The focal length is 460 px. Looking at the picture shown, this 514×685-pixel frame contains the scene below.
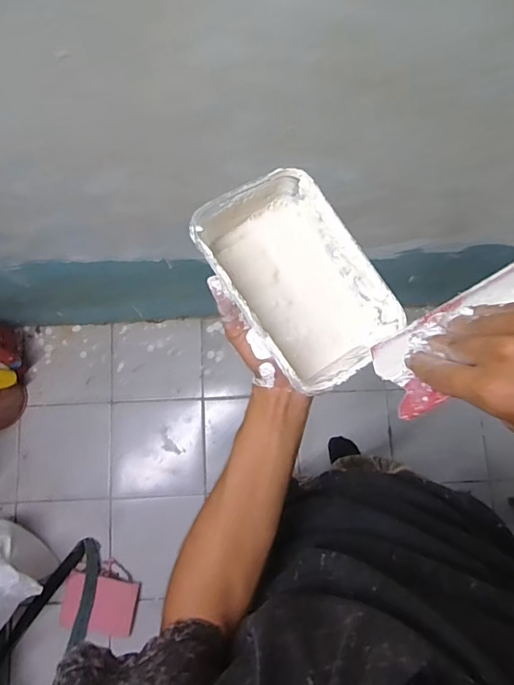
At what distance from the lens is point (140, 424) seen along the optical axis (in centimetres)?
144.9

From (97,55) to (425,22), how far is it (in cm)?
34.0

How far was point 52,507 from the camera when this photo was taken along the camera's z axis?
1.401 m

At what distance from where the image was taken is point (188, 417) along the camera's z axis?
4.747ft

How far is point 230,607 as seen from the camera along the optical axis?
401mm

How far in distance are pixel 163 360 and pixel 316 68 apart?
1088 millimetres

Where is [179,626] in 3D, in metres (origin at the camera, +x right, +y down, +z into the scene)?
(-0.064, 0.233, 0.376)

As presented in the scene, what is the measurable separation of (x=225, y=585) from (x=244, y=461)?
10.7 cm

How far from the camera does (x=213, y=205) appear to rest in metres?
0.368

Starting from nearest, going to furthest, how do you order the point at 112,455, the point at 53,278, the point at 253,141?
the point at 253,141 → the point at 53,278 → the point at 112,455

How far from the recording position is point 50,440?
1.435m

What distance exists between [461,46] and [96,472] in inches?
54.81

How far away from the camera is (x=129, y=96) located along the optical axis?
55.5 cm

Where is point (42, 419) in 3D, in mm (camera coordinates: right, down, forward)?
(-677, 242, 1445)

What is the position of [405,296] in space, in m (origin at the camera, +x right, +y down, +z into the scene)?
(0.410, -0.126, 1.266)

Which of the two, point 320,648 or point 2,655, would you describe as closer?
point 320,648

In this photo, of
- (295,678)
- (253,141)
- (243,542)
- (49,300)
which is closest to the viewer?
(295,678)

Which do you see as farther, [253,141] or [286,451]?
[253,141]

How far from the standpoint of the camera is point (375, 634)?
0.887 ft

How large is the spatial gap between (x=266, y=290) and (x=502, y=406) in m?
0.221

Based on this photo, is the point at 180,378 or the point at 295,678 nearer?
the point at 295,678

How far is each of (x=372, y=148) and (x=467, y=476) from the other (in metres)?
1.101

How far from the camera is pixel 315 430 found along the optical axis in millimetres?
1409
